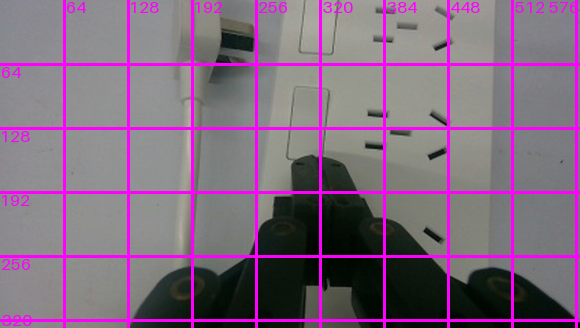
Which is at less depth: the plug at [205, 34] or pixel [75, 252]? the plug at [205, 34]
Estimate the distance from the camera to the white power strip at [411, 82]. 4.5 inches
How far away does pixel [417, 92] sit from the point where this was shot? 4.5 inches
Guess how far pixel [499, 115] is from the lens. 5.3 inches
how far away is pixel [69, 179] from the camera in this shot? 5.7 inches
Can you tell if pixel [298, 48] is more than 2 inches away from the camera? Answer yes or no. yes
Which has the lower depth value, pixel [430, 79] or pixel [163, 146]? pixel [430, 79]
